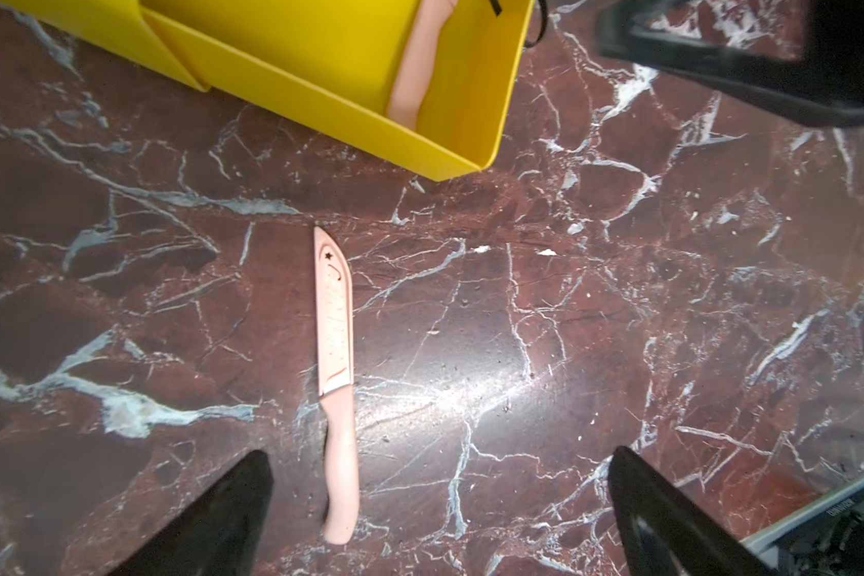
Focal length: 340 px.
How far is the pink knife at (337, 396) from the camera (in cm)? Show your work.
True size ≈ 16.3 cm
Opposite edges: (332, 239), (342, 543)
Apparent size = √((342 − 332)² + (543 − 239)²) = 304 px
Depth = focal length × true size / apparent size = 340 × 16.3 / 304 = 18.2 cm
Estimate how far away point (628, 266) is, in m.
0.263
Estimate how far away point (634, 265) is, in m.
0.264
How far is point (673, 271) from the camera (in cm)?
27.8
